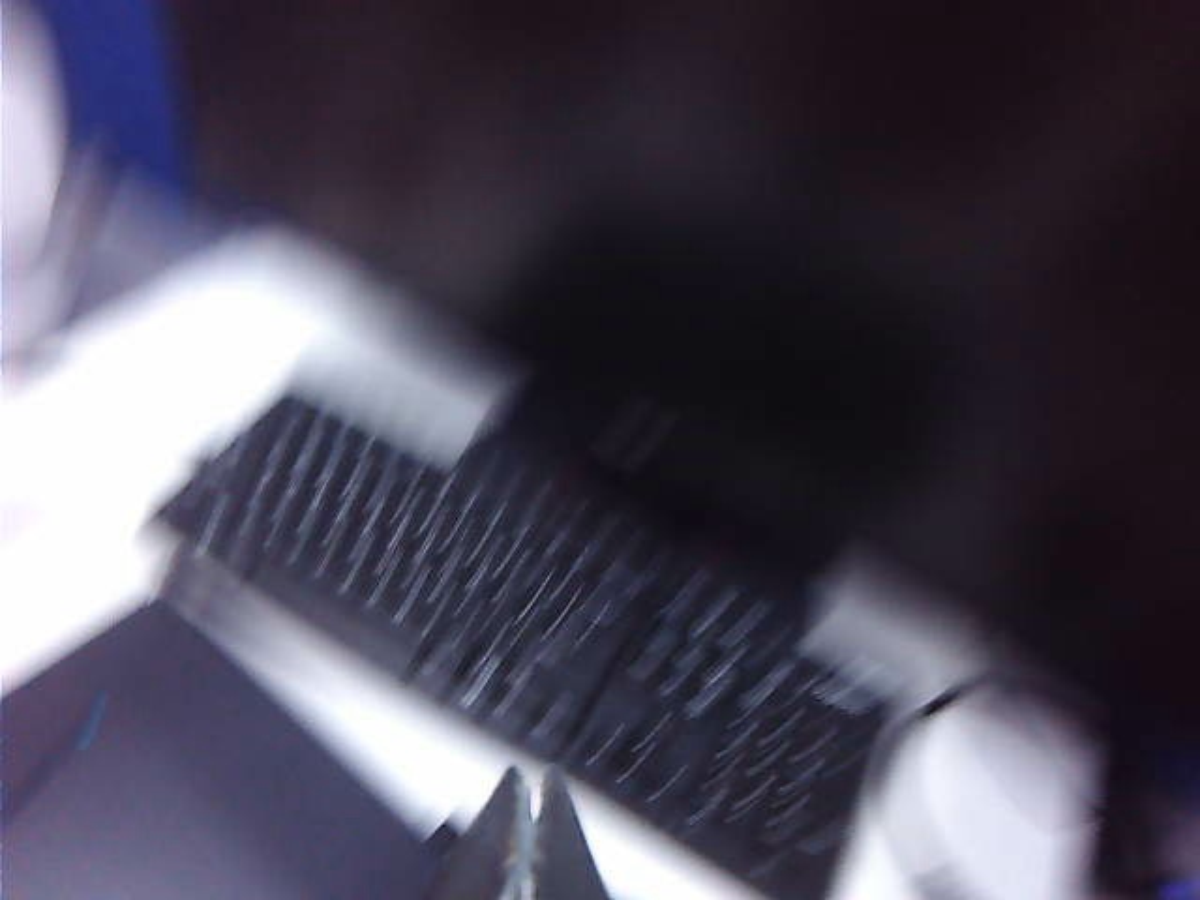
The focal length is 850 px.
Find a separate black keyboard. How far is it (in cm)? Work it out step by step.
Pixel: (634, 657)
Opposite edges: (246, 431), (858, 786)
Size in pixels = sqrt((858 - 246)^2 + (786 - 431)^2) = 708 px
Real size: about 42.8 cm
Depth = focal length * real size / size in pixels = 850 * 42.8 / 708 = 51.4 cm
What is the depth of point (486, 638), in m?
0.489
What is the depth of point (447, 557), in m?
0.516
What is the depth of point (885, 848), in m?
0.474
